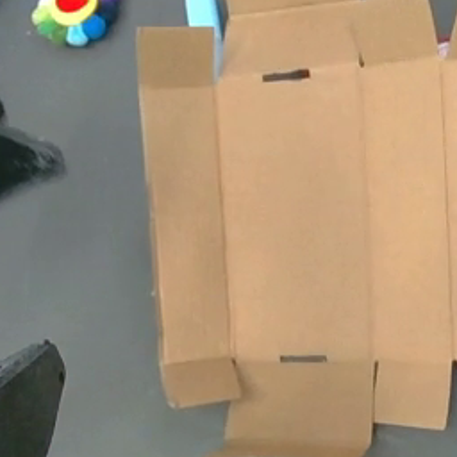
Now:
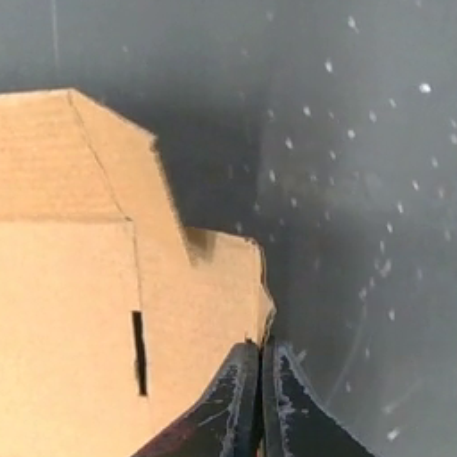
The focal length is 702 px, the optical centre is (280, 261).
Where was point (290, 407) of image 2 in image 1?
on the gripper
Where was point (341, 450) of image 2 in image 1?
on the gripper
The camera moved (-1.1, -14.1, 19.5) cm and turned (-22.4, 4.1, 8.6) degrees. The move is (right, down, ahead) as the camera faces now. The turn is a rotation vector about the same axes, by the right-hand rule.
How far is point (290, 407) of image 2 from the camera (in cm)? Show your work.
Match in image 1: it moves with the camera, so can't triangulate
Depth by eye: about 10.6 cm
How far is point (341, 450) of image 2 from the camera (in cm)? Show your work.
Match in image 1: it moves with the camera, so can't triangulate
Depth by eye: about 9.0 cm
